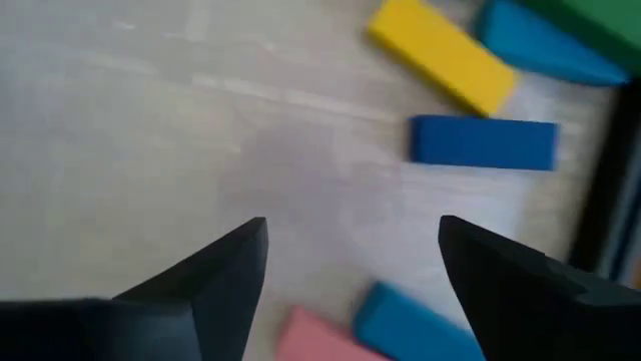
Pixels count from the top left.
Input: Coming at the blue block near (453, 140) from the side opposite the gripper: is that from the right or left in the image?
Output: Right.
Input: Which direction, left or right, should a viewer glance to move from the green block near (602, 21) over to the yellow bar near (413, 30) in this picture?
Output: Left.
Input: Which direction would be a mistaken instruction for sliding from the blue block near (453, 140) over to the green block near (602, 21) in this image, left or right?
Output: Left.
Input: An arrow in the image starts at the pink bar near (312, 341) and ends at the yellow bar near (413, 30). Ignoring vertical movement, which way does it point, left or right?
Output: Right.
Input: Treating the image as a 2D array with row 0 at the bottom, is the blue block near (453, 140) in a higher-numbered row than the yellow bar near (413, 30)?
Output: No.
